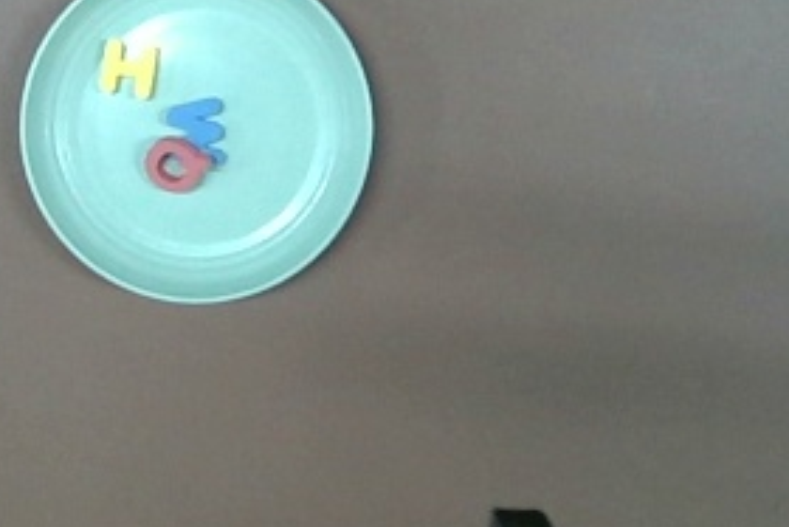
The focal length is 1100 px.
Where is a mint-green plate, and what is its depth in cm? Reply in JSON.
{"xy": [269, 209], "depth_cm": 64.2}
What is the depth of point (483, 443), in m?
0.66
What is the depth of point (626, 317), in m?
0.66
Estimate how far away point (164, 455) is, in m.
0.66
